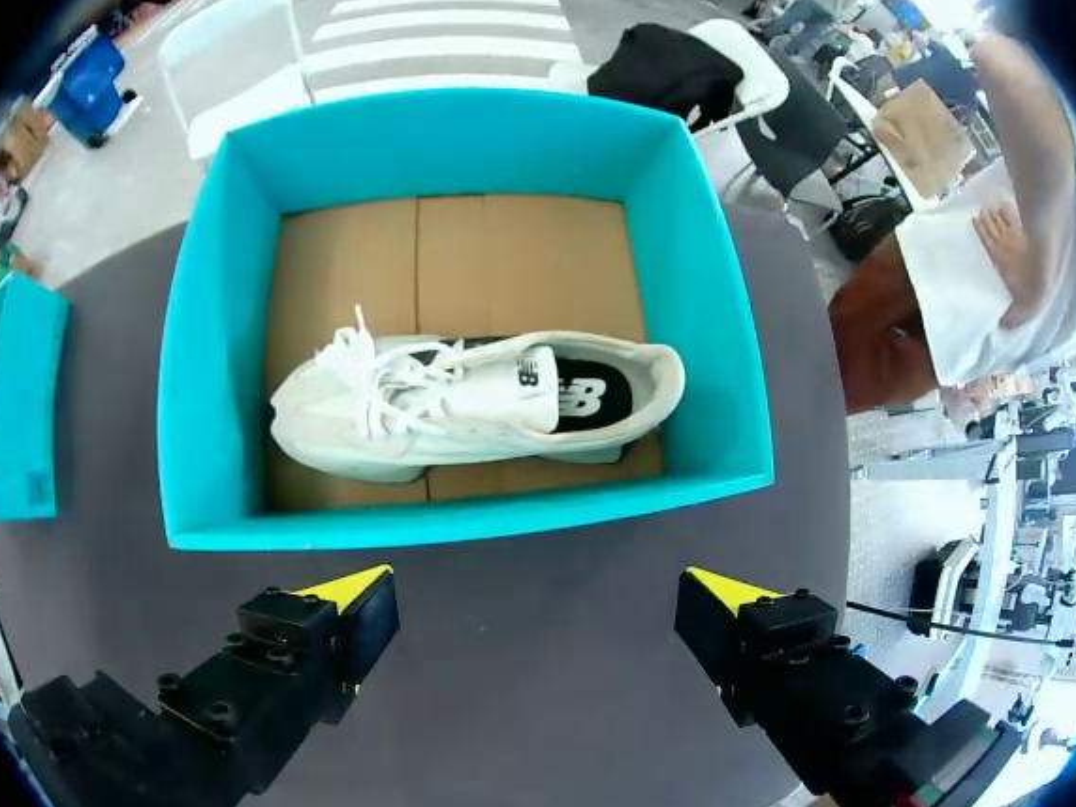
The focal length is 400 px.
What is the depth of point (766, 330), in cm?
40.2
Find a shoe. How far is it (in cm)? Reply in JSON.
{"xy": [382, 409], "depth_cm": 22.2}
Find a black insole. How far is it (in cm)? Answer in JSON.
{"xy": [595, 392], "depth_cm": 27.5}
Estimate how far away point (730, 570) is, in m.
0.363
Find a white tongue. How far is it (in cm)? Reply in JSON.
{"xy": [516, 392], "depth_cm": 22.6}
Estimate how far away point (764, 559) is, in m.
0.374
